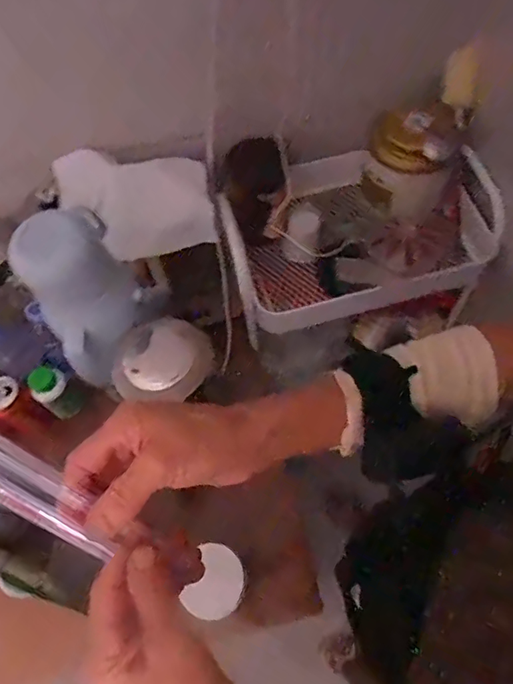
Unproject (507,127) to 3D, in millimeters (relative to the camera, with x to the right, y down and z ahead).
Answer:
(342, -292, 664)

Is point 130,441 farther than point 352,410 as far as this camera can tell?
No

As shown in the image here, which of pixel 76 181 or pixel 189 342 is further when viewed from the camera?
pixel 76 181

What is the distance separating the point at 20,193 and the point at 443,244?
2.559ft

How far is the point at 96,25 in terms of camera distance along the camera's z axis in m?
0.72

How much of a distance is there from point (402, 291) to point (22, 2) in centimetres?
72.9

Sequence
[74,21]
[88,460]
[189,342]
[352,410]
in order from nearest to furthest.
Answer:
[88,460] < [352,410] < [189,342] < [74,21]

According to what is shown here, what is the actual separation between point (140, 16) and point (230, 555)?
731 millimetres

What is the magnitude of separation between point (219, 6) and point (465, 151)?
0.41 meters

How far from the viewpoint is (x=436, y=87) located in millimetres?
619

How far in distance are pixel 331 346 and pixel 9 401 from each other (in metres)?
0.53

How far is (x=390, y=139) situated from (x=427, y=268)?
20.9cm

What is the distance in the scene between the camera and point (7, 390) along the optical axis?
0.76 m

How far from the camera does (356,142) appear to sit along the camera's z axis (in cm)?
80.4

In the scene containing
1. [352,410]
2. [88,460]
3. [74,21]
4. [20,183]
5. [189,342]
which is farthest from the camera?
[20,183]

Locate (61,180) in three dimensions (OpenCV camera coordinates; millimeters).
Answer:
(-314, -260, 786)

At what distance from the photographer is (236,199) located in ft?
2.70

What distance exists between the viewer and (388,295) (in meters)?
0.80

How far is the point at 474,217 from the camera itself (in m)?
0.82

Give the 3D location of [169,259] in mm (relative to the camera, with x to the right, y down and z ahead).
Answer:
(-142, -134, 794)

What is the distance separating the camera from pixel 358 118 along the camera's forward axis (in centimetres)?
73.9

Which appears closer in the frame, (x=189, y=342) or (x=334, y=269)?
(x=189, y=342)

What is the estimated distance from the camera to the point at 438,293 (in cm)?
78.9
